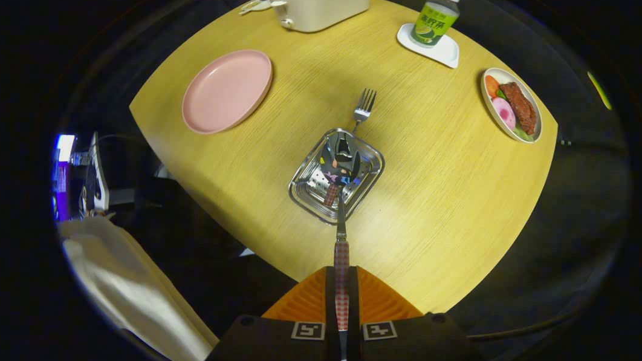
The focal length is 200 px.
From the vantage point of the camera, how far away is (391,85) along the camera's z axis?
289mm

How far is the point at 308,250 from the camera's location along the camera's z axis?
12.06 inches

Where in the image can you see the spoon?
[340,156]

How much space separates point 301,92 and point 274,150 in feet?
0.406

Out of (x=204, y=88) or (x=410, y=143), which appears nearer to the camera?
(x=410, y=143)

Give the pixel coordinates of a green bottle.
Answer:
(434,20)

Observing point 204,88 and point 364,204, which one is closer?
point 364,204

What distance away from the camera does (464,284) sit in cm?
26.1

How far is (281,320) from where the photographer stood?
2.41 inches

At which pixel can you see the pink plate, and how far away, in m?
(227, 91), 0.321 m

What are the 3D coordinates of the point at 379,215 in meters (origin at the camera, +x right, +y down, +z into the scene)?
(0.088, 0.061, 0.288)

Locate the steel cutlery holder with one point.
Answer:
(309,192)

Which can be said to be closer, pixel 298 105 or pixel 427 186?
pixel 427 186

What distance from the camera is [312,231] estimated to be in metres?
0.305

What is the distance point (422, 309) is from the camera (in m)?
0.277

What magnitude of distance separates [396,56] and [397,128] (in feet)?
0.605

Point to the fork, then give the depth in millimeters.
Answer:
[365, 104], 288 millimeters

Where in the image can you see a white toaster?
(321,0)

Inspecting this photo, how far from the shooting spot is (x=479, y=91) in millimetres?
264

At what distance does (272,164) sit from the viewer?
1.024 ft

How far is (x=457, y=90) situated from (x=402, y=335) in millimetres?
416

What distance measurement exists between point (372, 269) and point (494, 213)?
0.259m

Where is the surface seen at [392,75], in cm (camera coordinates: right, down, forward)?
(11.8, -21.8, 29.0)
